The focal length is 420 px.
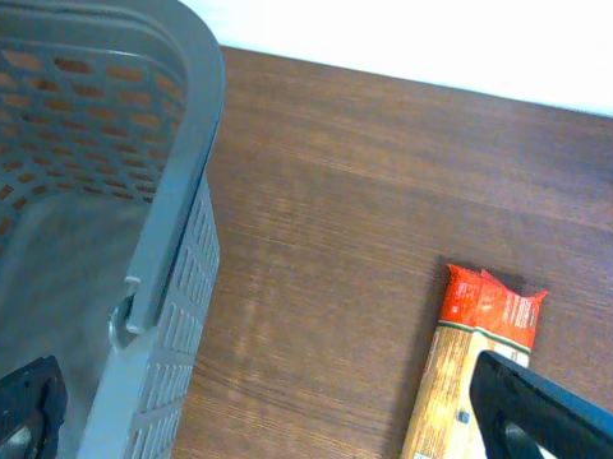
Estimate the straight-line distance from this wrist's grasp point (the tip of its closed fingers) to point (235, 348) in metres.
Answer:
0.35

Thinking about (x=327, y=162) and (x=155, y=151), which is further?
(x=327, y=162)

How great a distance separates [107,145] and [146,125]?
0.220 feet

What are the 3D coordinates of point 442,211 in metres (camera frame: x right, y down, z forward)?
(0.152, -0.021, 0.482)

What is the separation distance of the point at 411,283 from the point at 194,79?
33.3 centimetres

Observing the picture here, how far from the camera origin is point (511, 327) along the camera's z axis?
15.96 inches

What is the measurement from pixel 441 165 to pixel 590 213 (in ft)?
0.55

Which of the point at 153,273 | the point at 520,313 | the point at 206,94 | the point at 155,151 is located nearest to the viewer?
the point at 153,273

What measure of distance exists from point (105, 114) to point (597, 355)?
1.642 feet

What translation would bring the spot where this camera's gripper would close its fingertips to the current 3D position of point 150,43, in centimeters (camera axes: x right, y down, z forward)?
(-7.7, -13.7, 12.7)

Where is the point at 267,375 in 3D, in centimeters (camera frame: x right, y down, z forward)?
(-4.0, 14.8, 41.7)

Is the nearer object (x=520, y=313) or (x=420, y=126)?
(x=520, y=313)

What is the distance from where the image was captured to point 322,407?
0.41 m

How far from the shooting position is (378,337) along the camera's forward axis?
43.2 cm

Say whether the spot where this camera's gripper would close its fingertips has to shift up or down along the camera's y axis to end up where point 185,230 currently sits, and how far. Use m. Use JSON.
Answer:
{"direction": "up", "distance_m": 0.034}

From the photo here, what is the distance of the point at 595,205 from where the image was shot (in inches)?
19.08

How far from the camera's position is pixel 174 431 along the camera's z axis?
0.37 m

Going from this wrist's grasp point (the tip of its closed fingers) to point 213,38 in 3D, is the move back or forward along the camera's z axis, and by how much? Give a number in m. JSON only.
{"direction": "forward", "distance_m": 0.107}

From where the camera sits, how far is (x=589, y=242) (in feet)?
1.54

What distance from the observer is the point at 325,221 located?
1.565 feet

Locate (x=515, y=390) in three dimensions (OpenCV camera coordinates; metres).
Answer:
(0.039, 0.031, 0.081)

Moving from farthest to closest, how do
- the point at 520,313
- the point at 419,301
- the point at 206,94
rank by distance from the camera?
the point at 419,301, the point at 520,313, the point at 206,94

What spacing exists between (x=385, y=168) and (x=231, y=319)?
248mm

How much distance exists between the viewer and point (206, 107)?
0.619 feet

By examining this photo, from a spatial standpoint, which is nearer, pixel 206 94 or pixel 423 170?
pixel 206 94

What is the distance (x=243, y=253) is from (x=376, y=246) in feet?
0.48

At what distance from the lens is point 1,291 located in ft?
1.36
